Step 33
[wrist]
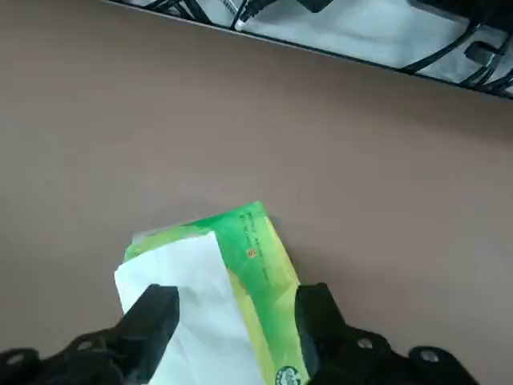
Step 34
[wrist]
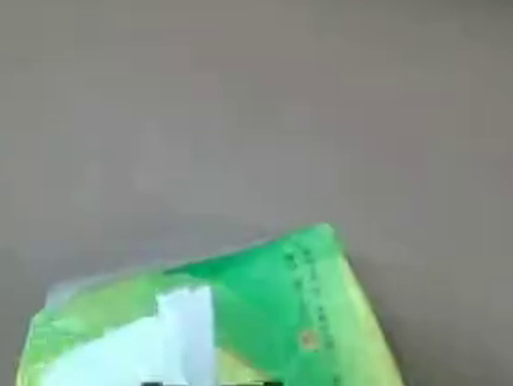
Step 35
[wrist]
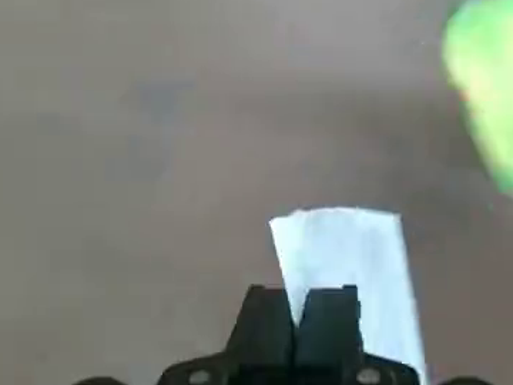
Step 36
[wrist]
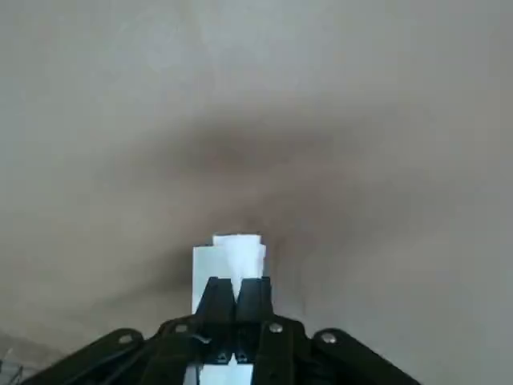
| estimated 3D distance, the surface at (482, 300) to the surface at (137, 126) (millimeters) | 264 |
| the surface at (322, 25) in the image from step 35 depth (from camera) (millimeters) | 393 |
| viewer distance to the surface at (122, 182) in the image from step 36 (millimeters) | 184 |
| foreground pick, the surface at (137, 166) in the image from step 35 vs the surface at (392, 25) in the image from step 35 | surface at (392, 25) in the image from step 35 |
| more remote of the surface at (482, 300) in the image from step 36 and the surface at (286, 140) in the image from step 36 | surface at (482, 300) in the image from step 36 |
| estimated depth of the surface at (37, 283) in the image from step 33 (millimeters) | 247 |
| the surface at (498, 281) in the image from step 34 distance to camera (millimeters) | 262 |
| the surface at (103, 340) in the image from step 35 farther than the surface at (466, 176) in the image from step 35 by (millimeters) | 107 |
